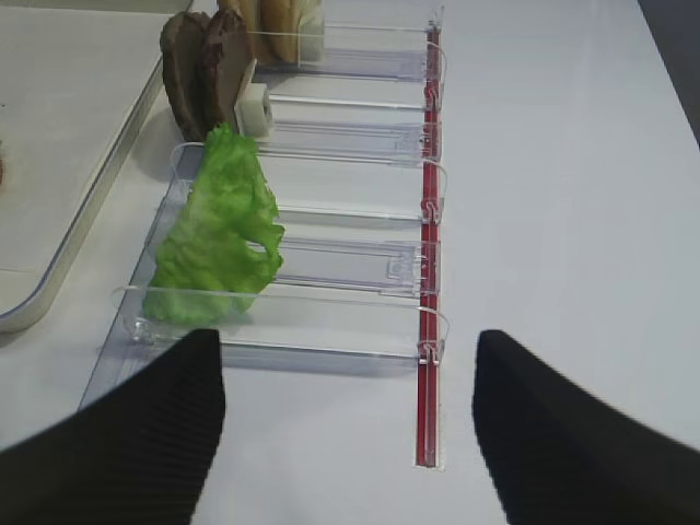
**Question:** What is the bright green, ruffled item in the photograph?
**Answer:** It appears to be a leaf of lettuce.

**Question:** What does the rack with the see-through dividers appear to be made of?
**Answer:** It appears to be made of clear plastic.

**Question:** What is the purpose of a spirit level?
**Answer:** A spirit level is used to check whether a surface is perfectly horizontal or vertical.

**Question:** The spot at pixel x=199, y=291 and the red strip near x=431, y=272: distance? Answer in m. Round it.
**Answer:** The distance of the spot at pixel x=199, y=291 from the red strip near x=431, y=272 is about 0.14 meters.

**Question:** Please report the distance between the lens and the spot at pixel x=454, y=124. Answer in m. Round it.
**Answer:** The depth of the spot at pixel x=454, y=124 is 0.42 meters.

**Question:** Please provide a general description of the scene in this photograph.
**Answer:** A clear rack with several compartments rests on a pale surface, with food items such as a leafy green piece and brown slices placed toward its left side. Part of a light-coloured tray is visible at the left edge. Two dark gripper fingers appear at the bottom of the view.

**Question:** Please report the distance between the lens and the red strip near x=431, y=272. Answer in m. Round it.
**Answer:** The red strip near x=431, y=272 has a depth from the camera of 0.34 meters.

**Question:** Say whether the spot at pixel x=78, y=319 sits closer to the lens than the spot at pixel x=4, y=133 does.
**Answer:** Yep

